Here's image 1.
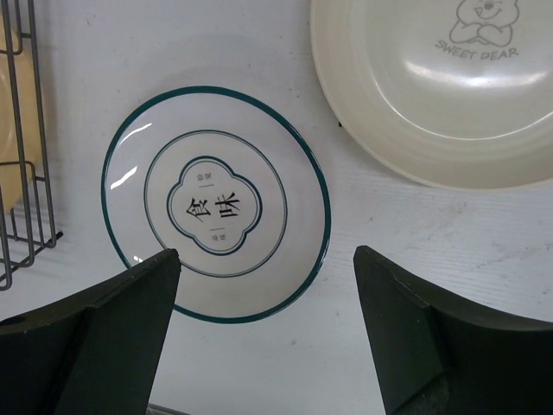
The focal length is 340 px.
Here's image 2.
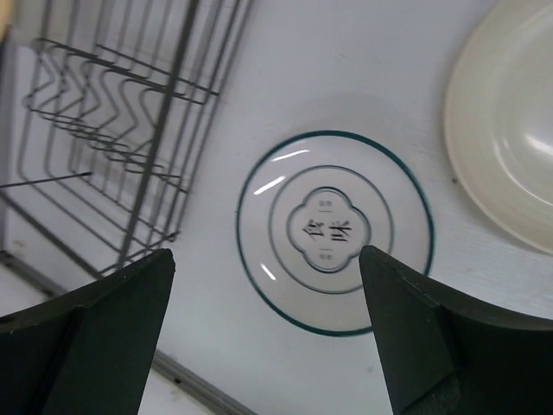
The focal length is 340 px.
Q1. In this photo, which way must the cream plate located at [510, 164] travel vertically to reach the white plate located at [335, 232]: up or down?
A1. Down.

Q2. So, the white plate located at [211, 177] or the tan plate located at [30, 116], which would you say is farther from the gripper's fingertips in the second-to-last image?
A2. The tan plate.

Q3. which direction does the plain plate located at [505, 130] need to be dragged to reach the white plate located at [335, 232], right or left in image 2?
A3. Left.

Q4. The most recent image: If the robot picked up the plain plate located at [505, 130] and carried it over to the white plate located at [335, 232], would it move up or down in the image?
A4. Down.

